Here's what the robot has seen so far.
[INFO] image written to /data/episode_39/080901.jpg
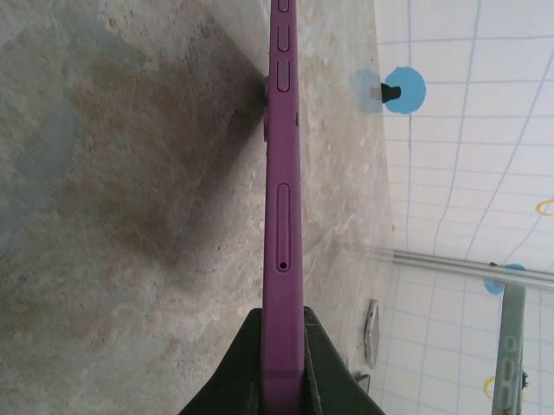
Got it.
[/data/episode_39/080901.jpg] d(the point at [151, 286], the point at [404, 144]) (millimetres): 560
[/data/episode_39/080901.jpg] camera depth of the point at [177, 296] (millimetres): 123
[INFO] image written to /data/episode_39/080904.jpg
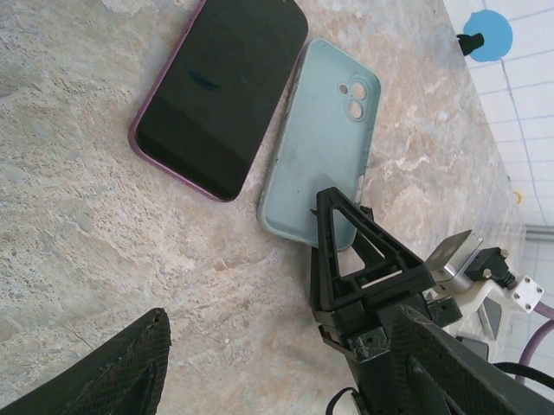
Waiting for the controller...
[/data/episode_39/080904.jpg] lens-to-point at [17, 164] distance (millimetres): 137
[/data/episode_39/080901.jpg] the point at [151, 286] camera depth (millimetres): 111
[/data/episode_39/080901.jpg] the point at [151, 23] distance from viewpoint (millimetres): 99
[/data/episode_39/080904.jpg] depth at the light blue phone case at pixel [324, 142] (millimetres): 264
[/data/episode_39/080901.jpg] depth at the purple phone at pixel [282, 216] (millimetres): 76
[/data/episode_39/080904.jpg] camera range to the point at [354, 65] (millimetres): 285
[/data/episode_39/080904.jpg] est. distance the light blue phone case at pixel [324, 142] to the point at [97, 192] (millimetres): 167
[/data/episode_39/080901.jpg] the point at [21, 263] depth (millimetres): 74
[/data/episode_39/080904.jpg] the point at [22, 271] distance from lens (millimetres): 139
